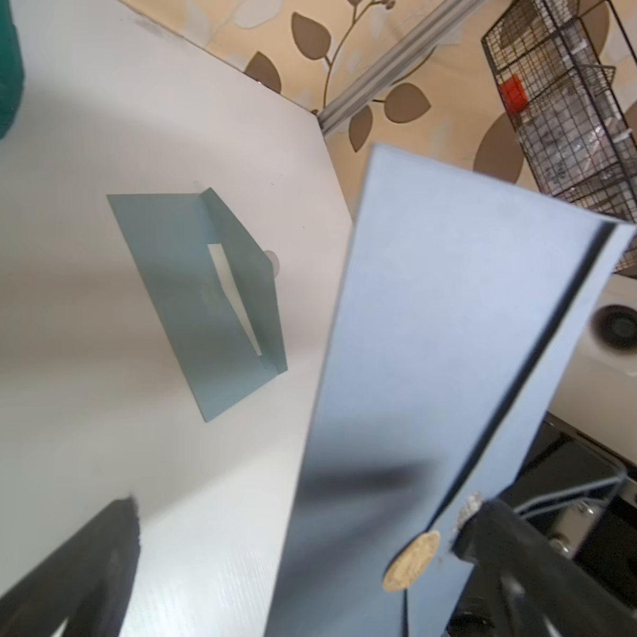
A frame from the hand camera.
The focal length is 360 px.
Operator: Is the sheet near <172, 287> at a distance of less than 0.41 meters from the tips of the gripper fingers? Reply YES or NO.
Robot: YES
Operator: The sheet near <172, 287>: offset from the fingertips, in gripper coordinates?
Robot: left by 0.133 meters, down by 0.045 meters, forward by 0.262 meters
